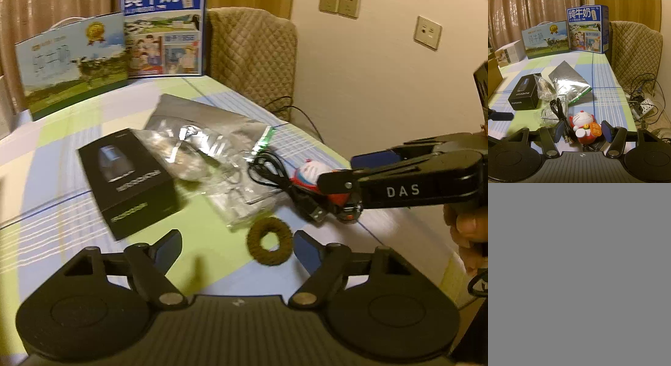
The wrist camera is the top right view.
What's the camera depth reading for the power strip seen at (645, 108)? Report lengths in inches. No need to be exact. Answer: 21 in.
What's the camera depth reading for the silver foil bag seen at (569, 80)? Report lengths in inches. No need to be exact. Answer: 11 in.
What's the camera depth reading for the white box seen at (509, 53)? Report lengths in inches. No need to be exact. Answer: 22 in.
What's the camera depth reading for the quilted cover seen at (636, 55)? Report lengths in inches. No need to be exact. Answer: 24 in.
